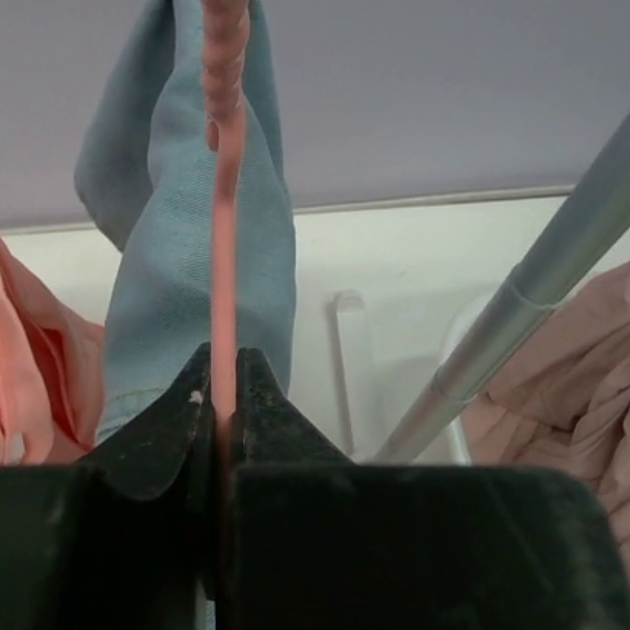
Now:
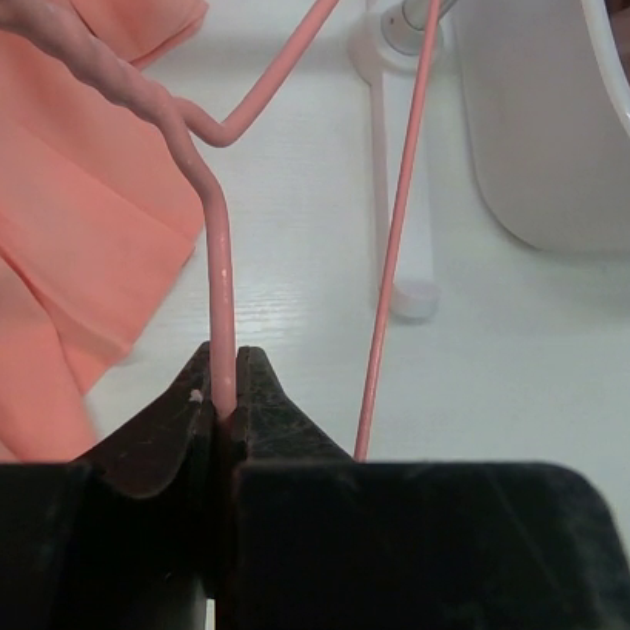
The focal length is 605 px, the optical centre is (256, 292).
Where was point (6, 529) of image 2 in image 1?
on the gripper
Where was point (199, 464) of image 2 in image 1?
on the gripper
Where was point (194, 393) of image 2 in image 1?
on the gripper
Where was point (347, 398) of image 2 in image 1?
out of view
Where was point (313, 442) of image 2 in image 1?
on the gripper
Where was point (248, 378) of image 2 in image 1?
on the gripper
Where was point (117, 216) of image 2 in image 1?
out of view
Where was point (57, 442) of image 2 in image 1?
out of view
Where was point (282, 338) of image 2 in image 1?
out of view
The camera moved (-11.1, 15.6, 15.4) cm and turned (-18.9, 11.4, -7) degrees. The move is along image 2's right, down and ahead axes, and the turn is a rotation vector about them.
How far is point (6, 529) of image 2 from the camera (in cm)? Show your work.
In image 1: it moves with the camera, so can't triangulate
Depth by eye ≈ 3.2 cm
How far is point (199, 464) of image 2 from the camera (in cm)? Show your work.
In image 1: it moves with the camera, so can't triangulate
Depth by eye ≈ 8.5 cm
